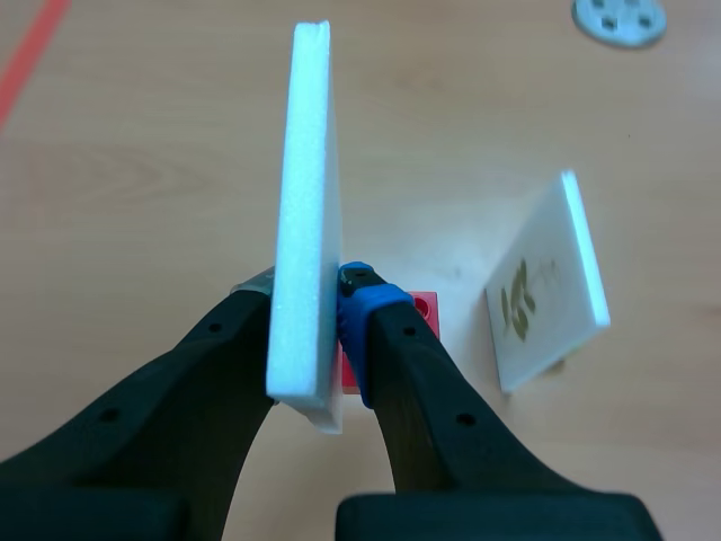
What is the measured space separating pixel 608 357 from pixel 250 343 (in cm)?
23.1

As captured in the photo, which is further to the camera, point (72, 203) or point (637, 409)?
point (72, 203)

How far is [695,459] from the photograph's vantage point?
23.3cm

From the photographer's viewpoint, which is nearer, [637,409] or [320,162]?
[320,162]

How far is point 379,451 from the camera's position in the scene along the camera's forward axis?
0.746 ft

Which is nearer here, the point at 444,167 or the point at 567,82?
the point at 444,167

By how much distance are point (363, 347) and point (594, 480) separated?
0.643 ft

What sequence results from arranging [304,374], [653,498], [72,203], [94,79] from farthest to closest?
1. [94,79]
2. [72,203]
3. [653,498]
4. [304,374]

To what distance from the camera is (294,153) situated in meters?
0.091

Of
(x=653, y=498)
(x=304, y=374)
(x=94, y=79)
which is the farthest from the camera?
(x=94, y=79)

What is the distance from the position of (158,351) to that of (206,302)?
3.7 centimetres

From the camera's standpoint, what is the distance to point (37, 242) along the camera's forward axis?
0.885ft

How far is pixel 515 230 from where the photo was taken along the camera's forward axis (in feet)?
0.947

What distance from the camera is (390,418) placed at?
8.8 centimetres

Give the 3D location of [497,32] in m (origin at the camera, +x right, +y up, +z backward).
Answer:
(0.113, 0.206, -0.381)

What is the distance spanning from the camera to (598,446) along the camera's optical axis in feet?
0.766

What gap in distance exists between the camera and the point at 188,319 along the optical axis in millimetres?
252

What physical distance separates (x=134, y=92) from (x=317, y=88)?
303 millimetres

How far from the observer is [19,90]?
1.074 ft

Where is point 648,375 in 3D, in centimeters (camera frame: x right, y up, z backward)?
(16.1, -6.2, -25.0)

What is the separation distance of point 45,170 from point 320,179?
0.298 m

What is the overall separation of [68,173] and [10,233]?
2.08 inches

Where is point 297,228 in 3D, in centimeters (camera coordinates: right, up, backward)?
(-1.4, 0.8, -8.6)
